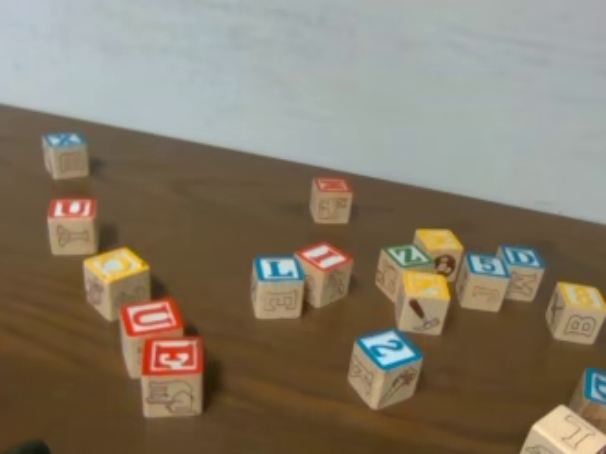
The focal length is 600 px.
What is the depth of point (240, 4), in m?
0.556
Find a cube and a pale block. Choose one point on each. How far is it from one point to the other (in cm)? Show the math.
Cube: pixel (116, 273), depth ≈ 36.0 cm
Pale block: pixel (575, 310), depth ≈ 41.2 cm
Gap in the image plane ≈ 29.9 cm
Depth gap = 41.2 − 36.0 = 5.2 cm
Distance = √(gap in the image plane² + depth gap²) = √(29.9² + 5.2²) = 30.3 cm
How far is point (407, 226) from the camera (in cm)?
53.7
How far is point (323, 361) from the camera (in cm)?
36.8
